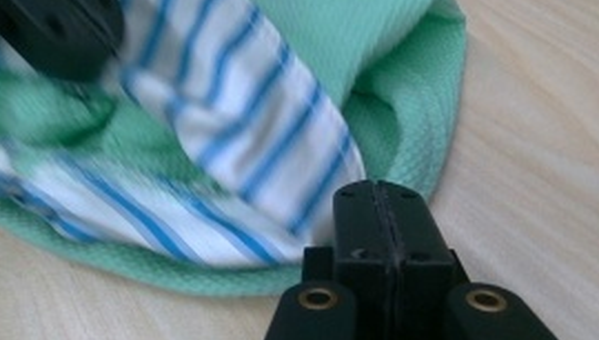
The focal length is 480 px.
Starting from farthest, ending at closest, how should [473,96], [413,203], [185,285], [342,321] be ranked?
[473,96]
[185,285]
[413,203]
[342,321]

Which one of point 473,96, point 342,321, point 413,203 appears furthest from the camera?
point 473,96

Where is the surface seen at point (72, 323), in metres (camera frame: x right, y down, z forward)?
(-0.066, 0.044, 0.141)

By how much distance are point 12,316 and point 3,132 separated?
58mm

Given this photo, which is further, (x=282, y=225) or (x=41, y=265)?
(x=41, y=265)

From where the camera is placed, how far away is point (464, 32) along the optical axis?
163 mm

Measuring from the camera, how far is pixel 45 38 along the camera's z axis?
0.275 feet

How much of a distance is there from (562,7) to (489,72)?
41 millimetres

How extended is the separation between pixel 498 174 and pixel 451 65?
0.131 ft

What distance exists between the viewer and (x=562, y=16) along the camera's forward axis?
170 millimetres

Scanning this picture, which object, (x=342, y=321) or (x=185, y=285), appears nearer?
(x=342, y=321)

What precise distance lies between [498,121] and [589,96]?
3.1 cm

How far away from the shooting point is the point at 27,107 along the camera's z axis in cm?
15.5

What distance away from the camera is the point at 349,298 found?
0.223 ft

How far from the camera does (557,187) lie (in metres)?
0.138

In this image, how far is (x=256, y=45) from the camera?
0.122 m

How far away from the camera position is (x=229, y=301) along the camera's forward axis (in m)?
0.136

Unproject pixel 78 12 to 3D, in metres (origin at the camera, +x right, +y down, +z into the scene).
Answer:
(-0.038, -0.028, 0.087)

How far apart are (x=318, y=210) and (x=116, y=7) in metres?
0.055

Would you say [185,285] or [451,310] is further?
[185,285]

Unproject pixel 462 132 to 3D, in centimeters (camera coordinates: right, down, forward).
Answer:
(5.3, -1.2, 15.2)

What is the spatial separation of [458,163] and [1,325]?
0.477 ft

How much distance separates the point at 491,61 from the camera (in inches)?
6.49
